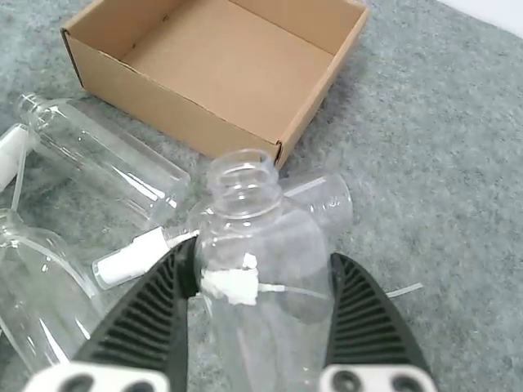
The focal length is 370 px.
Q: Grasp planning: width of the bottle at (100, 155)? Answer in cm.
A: 4.3 cm
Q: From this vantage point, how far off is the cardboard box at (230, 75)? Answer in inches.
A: 11.8 in
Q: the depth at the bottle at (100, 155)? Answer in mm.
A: 226 mm
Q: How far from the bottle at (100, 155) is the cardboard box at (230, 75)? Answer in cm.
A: 12.6 cm
